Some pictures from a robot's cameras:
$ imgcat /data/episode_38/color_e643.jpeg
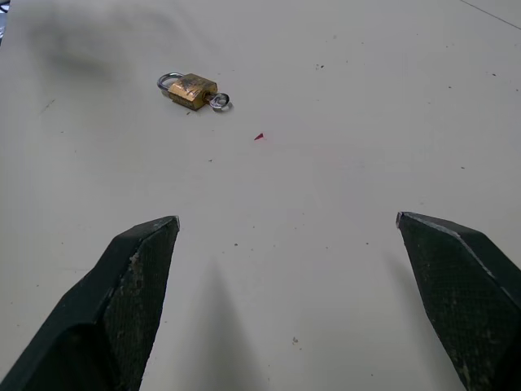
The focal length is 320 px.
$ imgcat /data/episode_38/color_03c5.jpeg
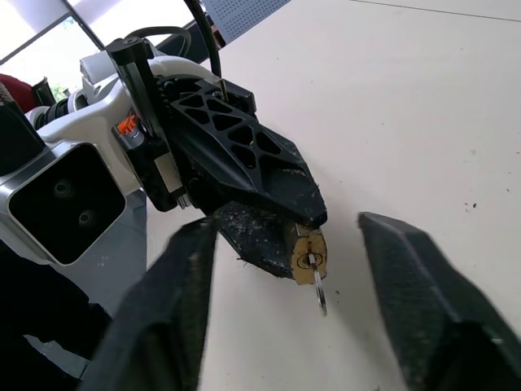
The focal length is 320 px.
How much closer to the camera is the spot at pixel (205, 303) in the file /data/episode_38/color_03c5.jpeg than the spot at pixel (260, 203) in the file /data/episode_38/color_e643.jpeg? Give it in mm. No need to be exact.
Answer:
69 mm
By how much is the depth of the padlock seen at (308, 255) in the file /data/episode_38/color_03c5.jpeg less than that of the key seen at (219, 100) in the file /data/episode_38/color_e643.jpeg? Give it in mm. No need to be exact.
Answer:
102 mm
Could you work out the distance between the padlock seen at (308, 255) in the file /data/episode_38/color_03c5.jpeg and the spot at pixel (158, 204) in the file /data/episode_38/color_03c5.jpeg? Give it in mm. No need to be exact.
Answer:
76 mm
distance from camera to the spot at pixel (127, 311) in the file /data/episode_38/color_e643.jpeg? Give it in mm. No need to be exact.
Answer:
66 mm
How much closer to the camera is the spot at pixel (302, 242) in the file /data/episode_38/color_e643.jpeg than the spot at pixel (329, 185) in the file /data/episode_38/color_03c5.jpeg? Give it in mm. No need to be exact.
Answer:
107 mm
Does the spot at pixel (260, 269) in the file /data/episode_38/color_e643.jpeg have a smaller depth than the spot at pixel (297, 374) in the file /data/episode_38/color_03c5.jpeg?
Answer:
yep
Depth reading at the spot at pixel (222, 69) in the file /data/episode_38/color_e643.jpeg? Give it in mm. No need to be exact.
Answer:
227 mm
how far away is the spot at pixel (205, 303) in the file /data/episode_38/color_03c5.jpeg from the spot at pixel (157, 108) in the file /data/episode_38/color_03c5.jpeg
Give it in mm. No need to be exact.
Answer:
76 mm
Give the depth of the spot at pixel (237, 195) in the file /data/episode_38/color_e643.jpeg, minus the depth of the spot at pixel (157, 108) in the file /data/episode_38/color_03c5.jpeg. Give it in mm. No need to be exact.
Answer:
36 mm
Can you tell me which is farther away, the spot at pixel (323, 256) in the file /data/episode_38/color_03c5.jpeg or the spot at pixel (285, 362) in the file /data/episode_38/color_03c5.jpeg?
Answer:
the spot at pixel (285, 362) in the file /data/episode_38/color_03c5.jpeg
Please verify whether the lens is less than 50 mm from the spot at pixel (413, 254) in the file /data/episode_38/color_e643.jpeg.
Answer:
nope
